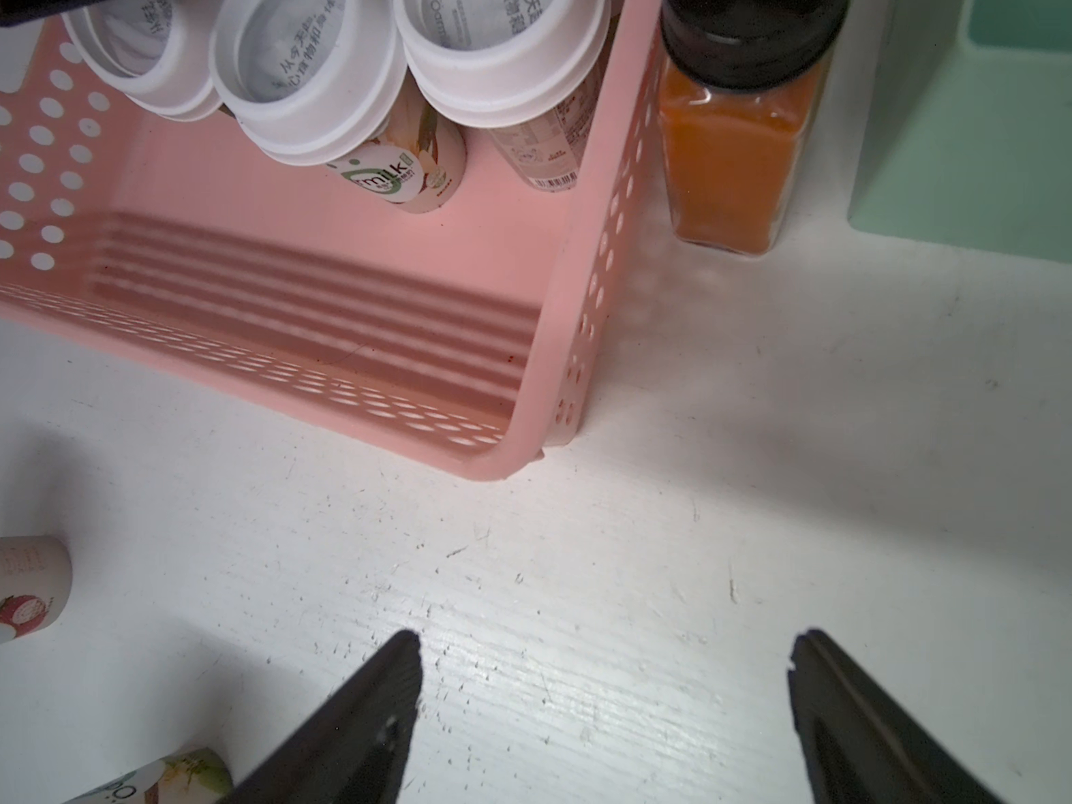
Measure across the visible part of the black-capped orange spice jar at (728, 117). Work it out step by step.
Real span ≈ 4.1 cm
Endpoints: (658, 115), (813, 121)
Span in pixels = sqrt((813 - 658)^2 + (121 - 115)^2) = 155 px
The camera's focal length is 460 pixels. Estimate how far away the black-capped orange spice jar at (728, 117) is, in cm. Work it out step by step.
Distance = focal length * real span / span in pixels = 460 * 4.1 / 155 = 12.2 cm
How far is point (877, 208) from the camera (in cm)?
17.1
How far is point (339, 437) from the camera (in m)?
0.225
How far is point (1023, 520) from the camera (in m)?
0.167
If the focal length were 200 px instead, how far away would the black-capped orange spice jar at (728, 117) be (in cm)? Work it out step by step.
Distance = focal length * real span / span in pixels = 200 * 4.1 / 155 = 5.3 cm
